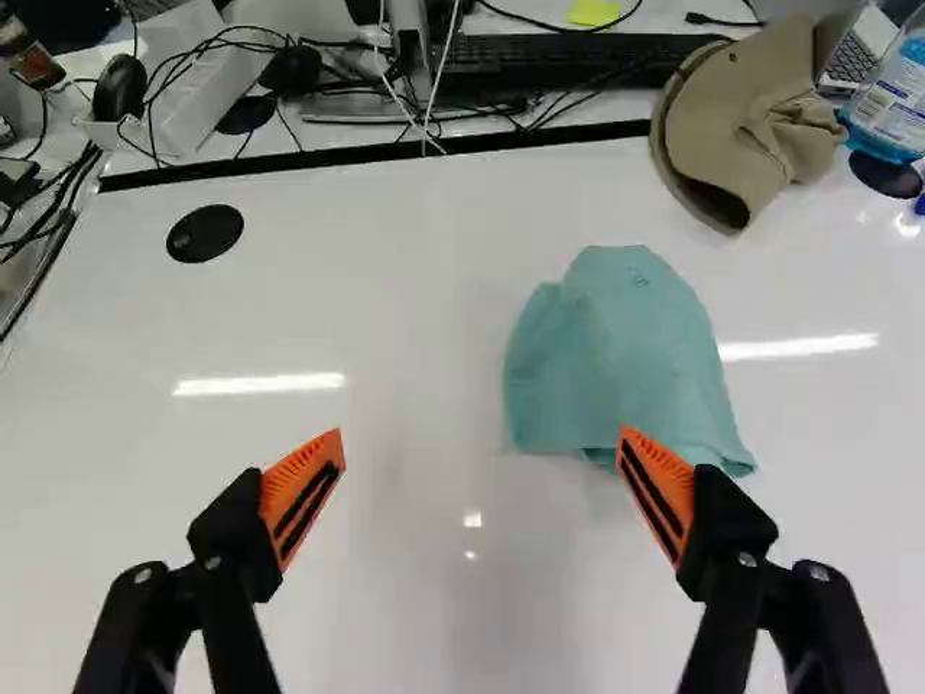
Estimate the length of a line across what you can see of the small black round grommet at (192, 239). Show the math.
True size ≈ 8.8 cm
Endpoints: (167, 252), (241, 215)
Apparent size = sqrt((241 - 167)^2 + (252 - 215)^2) = 83 px
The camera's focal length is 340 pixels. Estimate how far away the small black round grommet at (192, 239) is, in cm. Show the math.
Depth = focal length * true size / apparent size = 340 * 8.8 / 83 = 36.0 cm
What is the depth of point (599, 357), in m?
0.25
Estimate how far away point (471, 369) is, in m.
0.30
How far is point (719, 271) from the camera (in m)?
0.34
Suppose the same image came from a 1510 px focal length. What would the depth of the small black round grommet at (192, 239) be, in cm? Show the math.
Depth = focal length * true size / apparent size = 1510 * 8.8 / 83 = 160.1 cm
